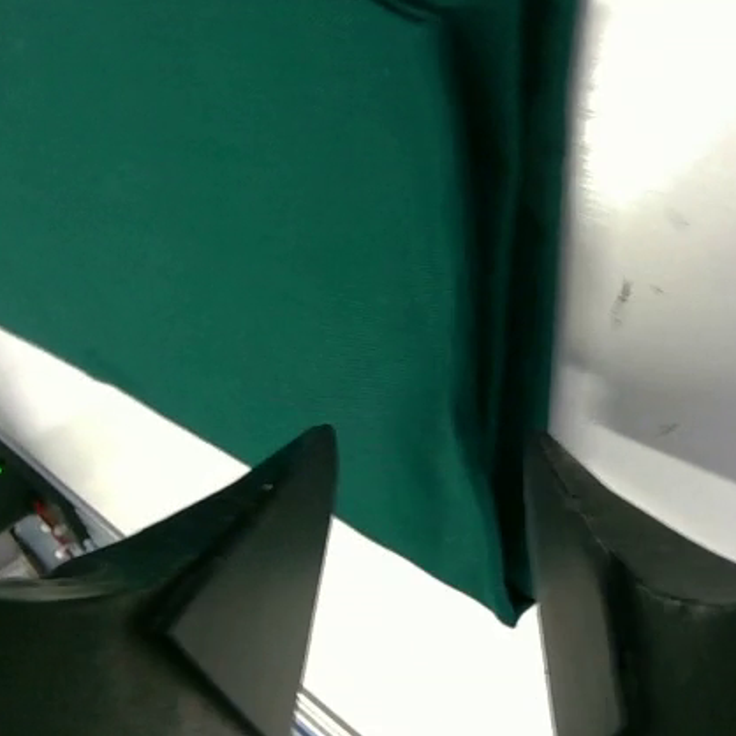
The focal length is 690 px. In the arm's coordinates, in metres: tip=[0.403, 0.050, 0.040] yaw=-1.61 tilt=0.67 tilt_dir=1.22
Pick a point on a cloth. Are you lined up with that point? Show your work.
Cloth: at (249, 175)
Spot straight below the gripper: (465, 407)
Error right in the picture ≈ -0.066 m
Error up in the picture ≈ 0.038 m
Picture right, in the arm's axes = (cos(yaw), sin(yaw)) = (cos(-1.61), sin(-1.61)) = (-0.039, -0.999)
Picture up, in the arm's axes = (-sin(yaw), cos(yaw)) = (0.999, -0.039)
Move = error right × picture right + error up × picture up = -0.066 × (-0.039, -0.999) + 0.038 × (0.999, -0.039) = (0.041, 0.064) m
Target = tip + move = (0.403, 0.050) + (0.041, 0.064) = (0.444, 0.114) m
Length of the move = √(0.041² + 0.064²) = 0.076 m
Lined up (within 0.02 m)? 0.076 ≥ 0.02, so no
